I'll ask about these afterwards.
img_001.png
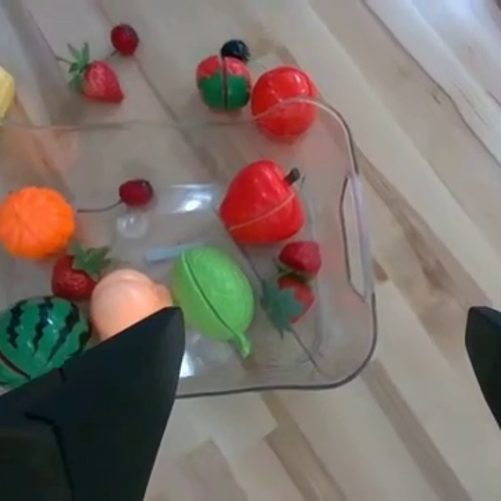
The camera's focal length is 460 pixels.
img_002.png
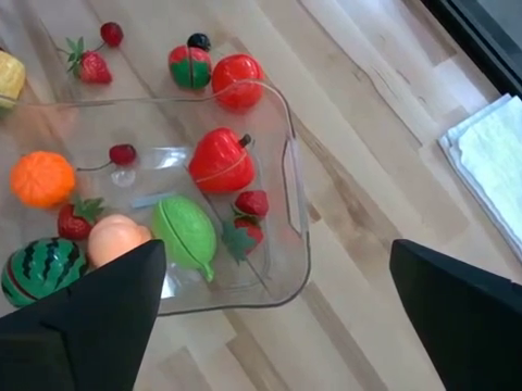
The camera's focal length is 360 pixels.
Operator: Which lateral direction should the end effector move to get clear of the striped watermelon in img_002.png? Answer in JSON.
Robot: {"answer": "right"}
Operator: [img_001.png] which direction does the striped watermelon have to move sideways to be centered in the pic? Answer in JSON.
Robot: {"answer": "right"}
